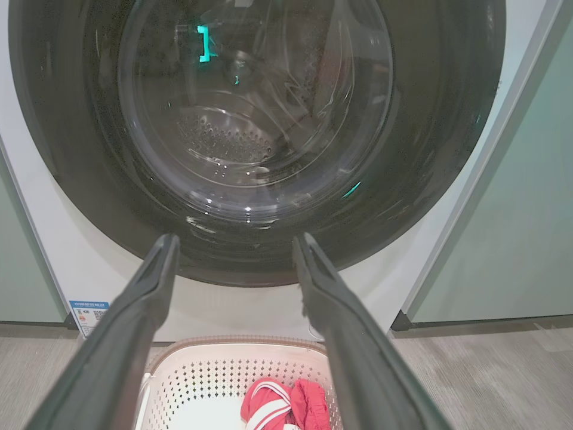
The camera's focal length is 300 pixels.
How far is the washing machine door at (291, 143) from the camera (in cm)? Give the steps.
True size ≈ 47.7 cm
Edge pixels: (35, 143), (475, 143)
Apparent size = 475 − 35 = 440 px
Depth = focal length × true size / apparent size = 300 × 47.7 / 440 = 32.5 cm
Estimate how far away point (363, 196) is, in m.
0.371
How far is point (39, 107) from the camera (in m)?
0.298
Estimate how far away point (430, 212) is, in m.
0.420
